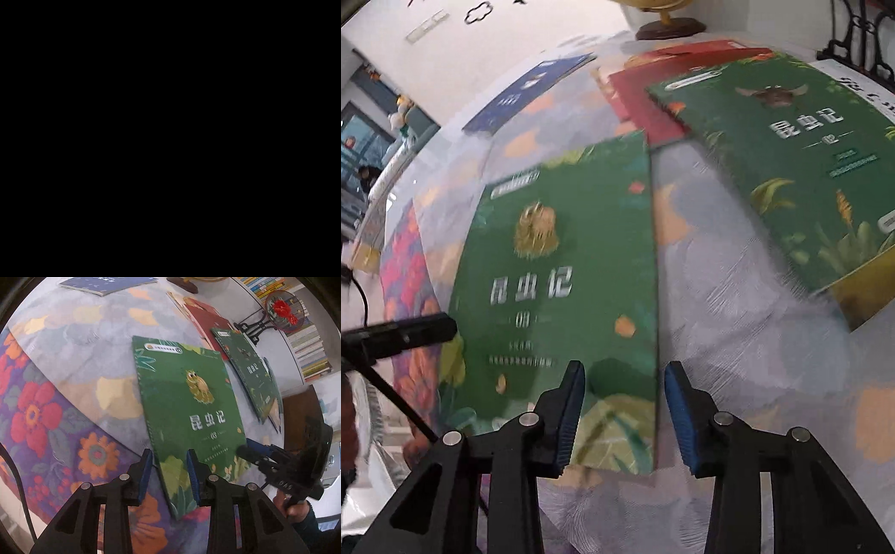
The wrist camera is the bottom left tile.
camera depth of the floral tablecloth at pixel x=64, y=366 (centimeters): 9.9
est. distance the spot at pixel x=97, y=442 to the floral tablecloth at pixel x=64, y=366 (centimeters): 9.1
camera-to-spot at pixel x=118, y=491 distance (centimeters): 6.2
viewer distance to the spot at pixel x=141, y=497 (centimeters): 6.8
closer to viewer the spot at pixel x=97, y=442 vs the spot at pixel x=237, y=488: spot at pixel x=237, y=488
